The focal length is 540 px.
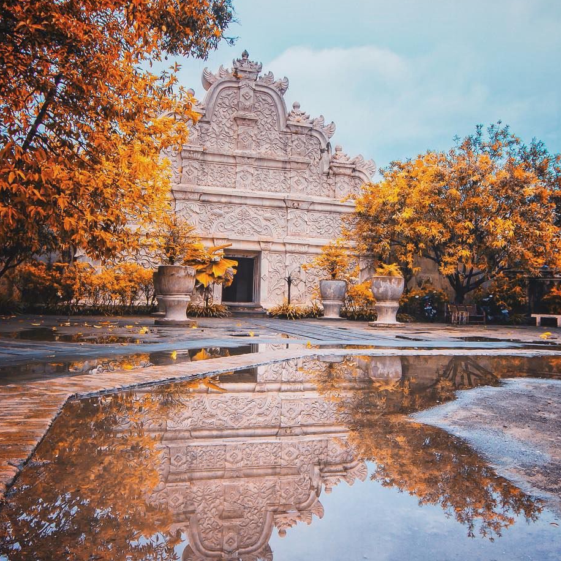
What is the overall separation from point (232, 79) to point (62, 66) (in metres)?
17.0

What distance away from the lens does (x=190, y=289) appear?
12210mm

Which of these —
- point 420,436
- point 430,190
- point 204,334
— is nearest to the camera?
point 420,436

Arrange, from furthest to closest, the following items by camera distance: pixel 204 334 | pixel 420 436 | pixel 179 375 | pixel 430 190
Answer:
pixel 430 190 > pixel 204 334 > pixel 179 375 > pixel 420 436

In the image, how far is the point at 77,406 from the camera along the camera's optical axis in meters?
3.81

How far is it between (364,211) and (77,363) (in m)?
14.8

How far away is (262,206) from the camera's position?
68.9ft

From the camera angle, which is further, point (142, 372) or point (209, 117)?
point (209, 117)

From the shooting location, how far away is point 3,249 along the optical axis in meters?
13.1

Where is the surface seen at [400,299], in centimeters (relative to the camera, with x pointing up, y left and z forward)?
(-71, -442, 1963)

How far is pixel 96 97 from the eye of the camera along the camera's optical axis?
5374 millimetres

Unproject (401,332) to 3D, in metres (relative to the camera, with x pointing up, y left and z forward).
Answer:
(-1.27, -2.97, 13.12)

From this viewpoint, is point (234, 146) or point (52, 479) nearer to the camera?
point (52, 479)

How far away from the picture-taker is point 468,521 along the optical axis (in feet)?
6.70

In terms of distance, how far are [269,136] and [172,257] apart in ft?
34.4

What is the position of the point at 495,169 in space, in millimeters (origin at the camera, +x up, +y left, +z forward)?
(3684, -7185, 17920)

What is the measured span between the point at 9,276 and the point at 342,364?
40.3 feet

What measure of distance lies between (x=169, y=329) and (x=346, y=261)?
913 cm

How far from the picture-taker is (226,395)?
170 inches

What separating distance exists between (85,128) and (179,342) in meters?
3.96

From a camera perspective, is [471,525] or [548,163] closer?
[471,525]

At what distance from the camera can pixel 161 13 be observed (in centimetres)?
730

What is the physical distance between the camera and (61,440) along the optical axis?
2.97 meters
